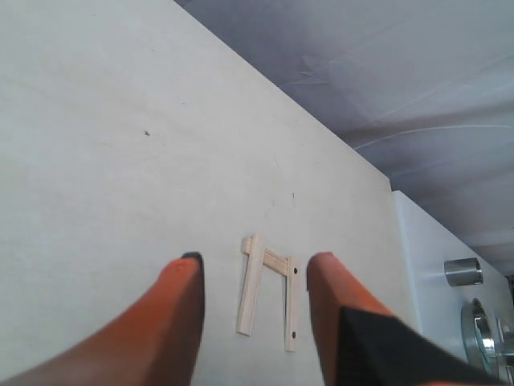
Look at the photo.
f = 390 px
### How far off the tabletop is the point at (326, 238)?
0 mm.

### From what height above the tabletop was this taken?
290 mm.

